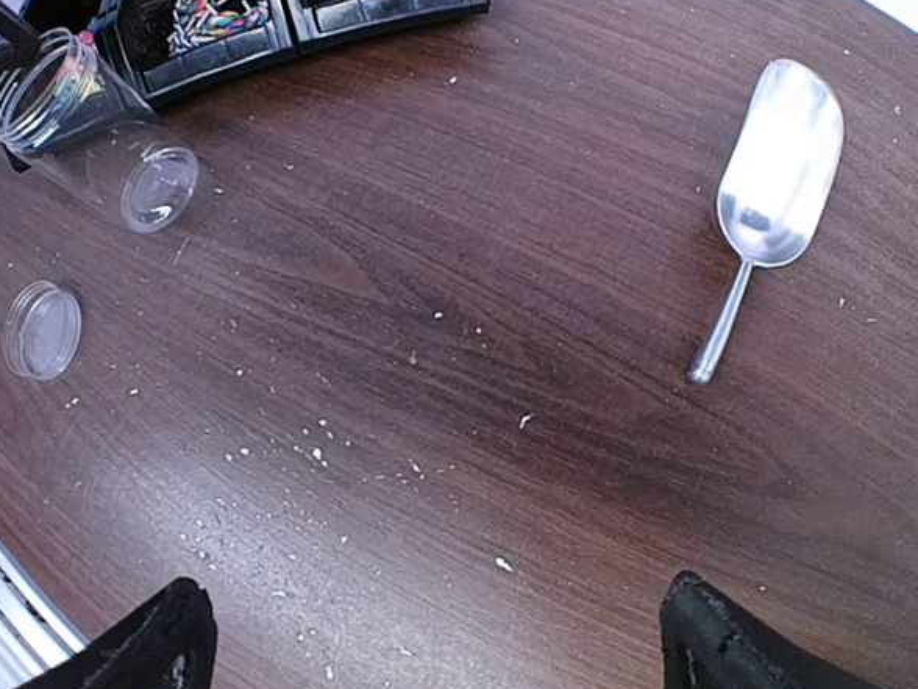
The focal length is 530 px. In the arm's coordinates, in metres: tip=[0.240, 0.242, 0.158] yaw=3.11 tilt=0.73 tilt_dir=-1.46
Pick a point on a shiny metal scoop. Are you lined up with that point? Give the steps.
Shiny metal scoop: at (778, 178)
Spot straight below the gripper: (475, 542)
Offset right in the image ≈ 0.161 m
Offset up in the image ≈ 0.158 m
Image right, in the arm's axes = (cos(yaw), sin(yaw)) = (cos(3.11), sin(3.11)) = (-1.000, 0.032)
Image up, in the arm's axes = (-sin(yaw), cos(yaw)) = (-0.032, -1.000)
Move = offset right × image right + offset up × image up = 0.161 × (-1.000, 0.032) + 0.158 × (-0.032, -1.000) = (-0.166, -0.153) m
Goal = tip + move = (0.240, 0.242) + (-0.166, -0.153) = (0.074, 0.089) m
Distance to move = √((-0.166)² + (-0.153)²) = 0.226 m
Lined up (within 0.02 m)? 0.226 ≥ 0.02, so no
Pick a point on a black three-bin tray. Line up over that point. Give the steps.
Black three-bin tray: at (180, 25)
Spot straight below the gripper: (475, 542)
Offset right in the image ≈ -0.202 m
Offset up in the image ≈ 0.346 m
Image right, in the arm's axes = (cos(yaw), sin(yaw)) = (cos(3.11), sin(3.11)) = (-1.000, 0.032)
Image up, in the arm's axes = (-sin(yaw), cos(yaw)) = (-0.032, -1.000)
Move = offset right × image right + offset up × image up = -0.202 × (-1.000, 0.032) + 0.346 × (-0.032, -1.000) = (0.191, -0.352) m
Goal = tip + move = (0.240, 0.242) + (0.191, -0.352) = (0.431, -0.110) m
Distance to move = √(0.191² + (-0.352)²) = 0.400 m
Lined up already (within 0.02 m)? 0.400 ≥ 0.02, so no
